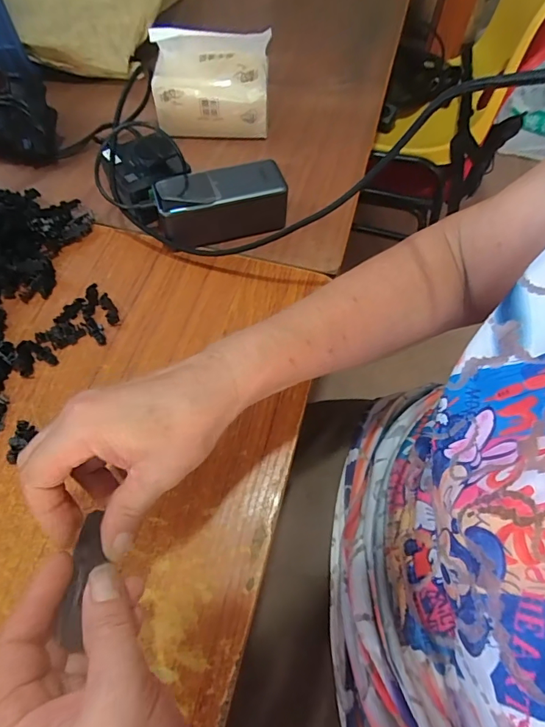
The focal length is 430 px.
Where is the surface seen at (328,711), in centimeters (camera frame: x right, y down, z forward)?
(4.3, 27.2, 33.7)

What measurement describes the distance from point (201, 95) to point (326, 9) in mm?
466

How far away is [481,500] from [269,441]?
0.174 metres

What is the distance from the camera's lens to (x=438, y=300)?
31.7cm

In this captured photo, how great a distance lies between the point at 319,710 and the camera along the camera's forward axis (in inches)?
13.30

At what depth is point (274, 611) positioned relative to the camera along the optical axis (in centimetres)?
38.8

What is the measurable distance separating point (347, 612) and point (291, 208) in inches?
15.96

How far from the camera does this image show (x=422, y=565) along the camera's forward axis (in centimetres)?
27.8

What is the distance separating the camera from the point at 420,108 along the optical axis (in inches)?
37.50

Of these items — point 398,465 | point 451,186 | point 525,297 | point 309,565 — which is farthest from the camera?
point 451,186

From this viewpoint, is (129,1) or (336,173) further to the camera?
(129,1)

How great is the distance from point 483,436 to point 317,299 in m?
0.132

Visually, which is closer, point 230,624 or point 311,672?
point 230,624

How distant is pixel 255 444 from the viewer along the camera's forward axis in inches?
13.86

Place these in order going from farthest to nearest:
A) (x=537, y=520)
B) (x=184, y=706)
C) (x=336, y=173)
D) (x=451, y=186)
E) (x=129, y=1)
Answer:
1. (x=451, y=186)
2. (x=129, y=1)
3. (x=336, y=173)
4. (x=184, y=706)
5. (x=537, y=520)

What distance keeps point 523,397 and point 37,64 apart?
0.718 metres

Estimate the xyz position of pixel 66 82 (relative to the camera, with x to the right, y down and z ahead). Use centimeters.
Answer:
(-28.7, -39.1, 59.6)

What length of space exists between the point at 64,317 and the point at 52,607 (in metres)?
0.261

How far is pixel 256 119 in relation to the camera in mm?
526

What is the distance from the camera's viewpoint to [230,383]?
0.245m

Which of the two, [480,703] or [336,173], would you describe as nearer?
[480,703]

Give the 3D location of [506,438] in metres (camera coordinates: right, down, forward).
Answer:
(0.122, 0.039, 0.228)

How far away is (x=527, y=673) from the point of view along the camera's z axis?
0.182m
